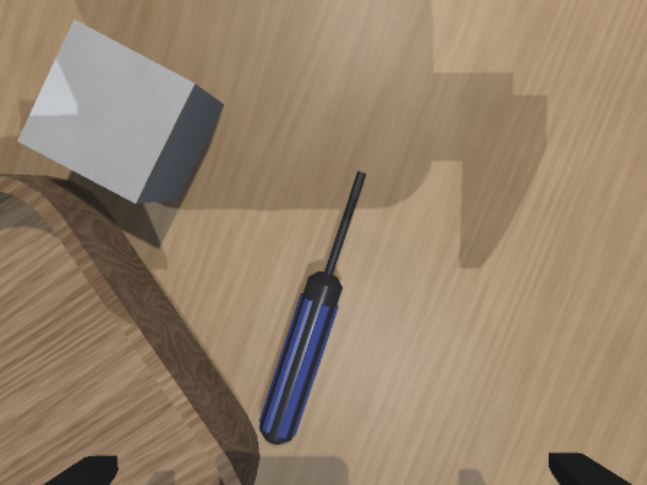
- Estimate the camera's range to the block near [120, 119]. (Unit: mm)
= 159
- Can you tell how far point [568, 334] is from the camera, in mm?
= 204
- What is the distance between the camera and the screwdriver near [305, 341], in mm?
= 193
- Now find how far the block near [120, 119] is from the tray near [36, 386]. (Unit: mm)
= 118
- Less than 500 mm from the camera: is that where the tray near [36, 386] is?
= Yes
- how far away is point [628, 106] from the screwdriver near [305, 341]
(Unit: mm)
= 148
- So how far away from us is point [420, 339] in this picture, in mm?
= 206
